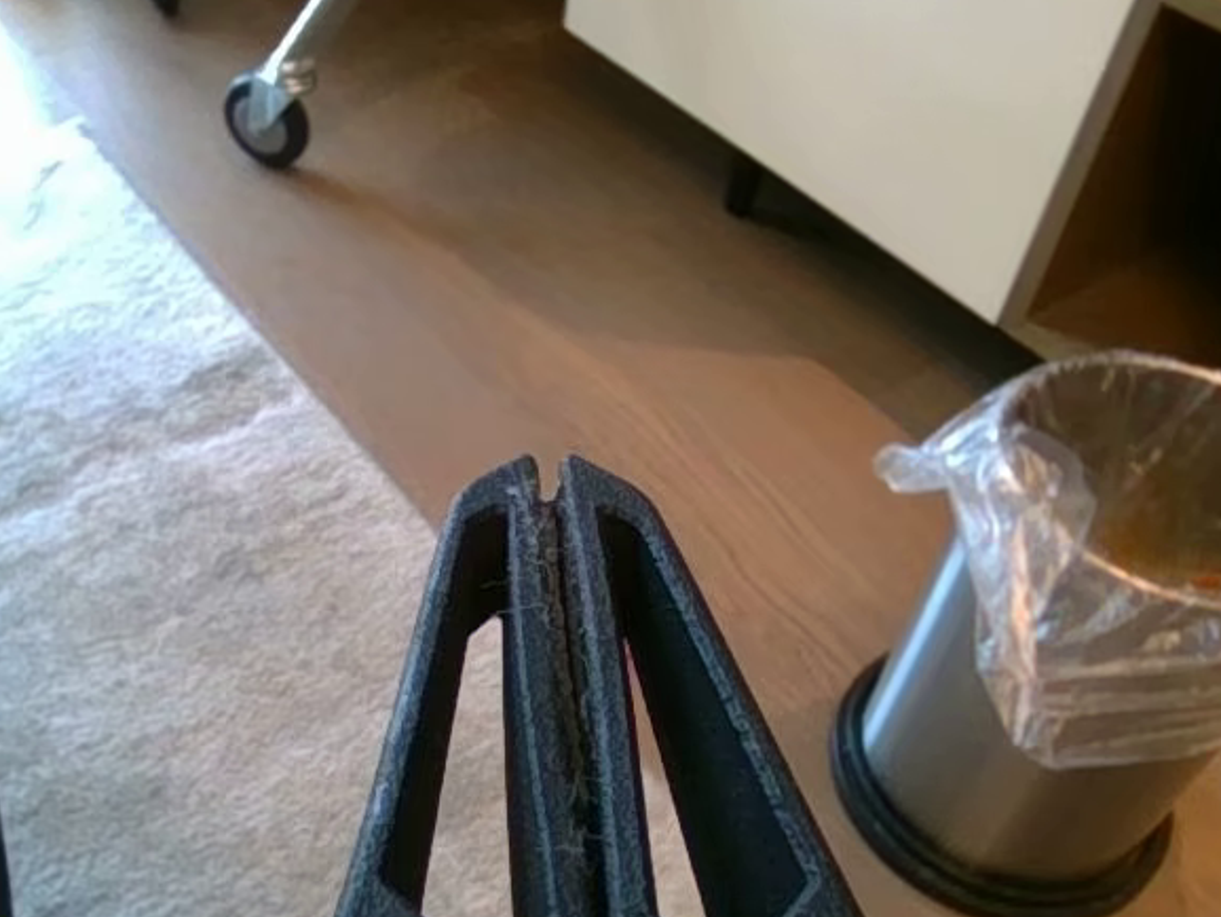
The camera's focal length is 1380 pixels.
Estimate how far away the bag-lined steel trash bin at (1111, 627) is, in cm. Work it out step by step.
Real span ≈ 21.6 cm
Edge pixels: (947, 426), (1215, 753)
Apparent span = sqrt((1215 - 947)^2 + (753 - 426)^2) = 423 px
Depth = focal length * real span / apparent span = 1380 * 21.6 / 423 = 70.5 cm
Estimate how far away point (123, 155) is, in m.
1.481
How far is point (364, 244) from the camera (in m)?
1.389
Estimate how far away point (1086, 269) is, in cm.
110.7
